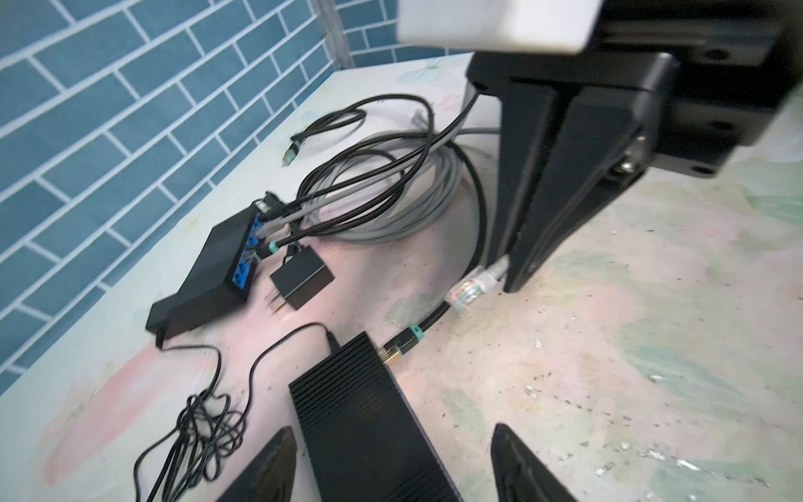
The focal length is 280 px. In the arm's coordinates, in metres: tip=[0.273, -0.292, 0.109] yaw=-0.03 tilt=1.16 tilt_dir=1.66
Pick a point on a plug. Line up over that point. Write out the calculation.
Plug: pixel (302, 276)
Spot straight below the gripper: (424, 467)
Offset right in the picture: about -0.103 m
Offset up in the picture: about 0.145 m
Picture right, in the arm's axes = (cos(yaw), sin(yaw)) = (cos(-0.03), sin(-0.03)) = (1.000, -0.030)
Picture up, in the arm's axes = (-sin(yaw), cos(yaw)) = (0.030, 1.000)
Move = offset right * picture right + offset up * picture up = -0.103 * (1.000, -0.030) + 0.145 * (0.030, 1.000) = (-0.099, 0.148) m
Goal = tip + move = (0.273, -0.292) + (-0.099, 0.148) = (0.174, -0.144) m
Length of the move = sqrt((-0.099)^2 + 0.148^2) = 0.178 m
Already lined up (within 0.02 m)? 0.178 >= 0.02, so no
